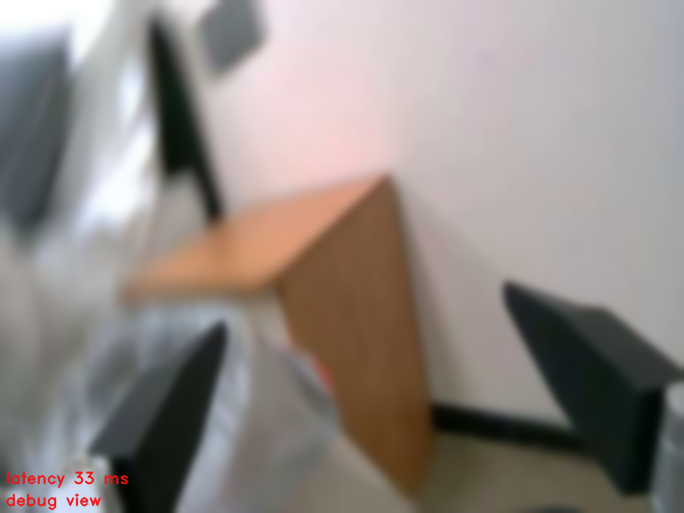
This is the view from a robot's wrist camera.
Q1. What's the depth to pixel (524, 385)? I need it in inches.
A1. That's 24.3 inches.

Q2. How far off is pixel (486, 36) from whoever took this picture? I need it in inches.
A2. It's roughly 19.0 inches from the lens.

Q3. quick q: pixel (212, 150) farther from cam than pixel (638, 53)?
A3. Yes

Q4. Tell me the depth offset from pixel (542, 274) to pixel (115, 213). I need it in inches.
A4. 4.6 inches, approximately.

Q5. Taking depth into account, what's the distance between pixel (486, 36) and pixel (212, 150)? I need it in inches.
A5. Somewhere around 25.0 inches.

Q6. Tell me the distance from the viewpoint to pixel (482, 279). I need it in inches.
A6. The camera is 23.5 inches from pixel (482, 279).

